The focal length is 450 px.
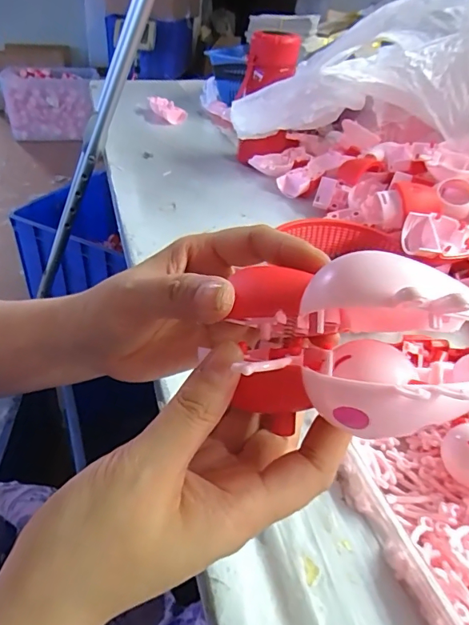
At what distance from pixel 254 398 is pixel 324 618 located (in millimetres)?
119

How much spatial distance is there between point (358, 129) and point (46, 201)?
3.571ft

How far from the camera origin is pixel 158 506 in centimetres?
15.6

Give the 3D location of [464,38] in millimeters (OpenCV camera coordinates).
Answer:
(260, -313, 518)

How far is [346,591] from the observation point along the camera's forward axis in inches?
9.31

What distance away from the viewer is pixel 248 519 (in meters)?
0.168

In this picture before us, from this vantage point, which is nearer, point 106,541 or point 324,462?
point 106,541

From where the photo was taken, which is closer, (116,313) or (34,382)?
(116,313)

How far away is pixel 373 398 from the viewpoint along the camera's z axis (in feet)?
0.479

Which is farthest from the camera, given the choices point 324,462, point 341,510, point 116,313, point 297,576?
point 341,510

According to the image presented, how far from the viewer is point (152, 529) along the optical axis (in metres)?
0.154

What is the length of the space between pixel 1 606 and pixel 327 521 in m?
0.171

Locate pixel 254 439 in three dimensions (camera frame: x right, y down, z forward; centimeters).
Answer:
(0.8, 5.8, 21.4)

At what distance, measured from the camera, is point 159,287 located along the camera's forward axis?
0.630 ft

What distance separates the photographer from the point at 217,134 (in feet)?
2.684

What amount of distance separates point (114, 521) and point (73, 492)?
2.2 cm

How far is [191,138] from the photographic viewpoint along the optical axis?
2.642ft

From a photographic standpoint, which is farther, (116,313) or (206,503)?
(116,313)

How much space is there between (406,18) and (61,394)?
0.770 meters

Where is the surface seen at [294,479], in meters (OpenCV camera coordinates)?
(0.022, 0.063, 0.177)

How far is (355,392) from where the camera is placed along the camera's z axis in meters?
0.148

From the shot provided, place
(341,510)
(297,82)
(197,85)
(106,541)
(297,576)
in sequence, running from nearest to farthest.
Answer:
(106,541) < (297,576) < (341,510) < (297,82) < (197,85)

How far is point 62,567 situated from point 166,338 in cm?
12.1
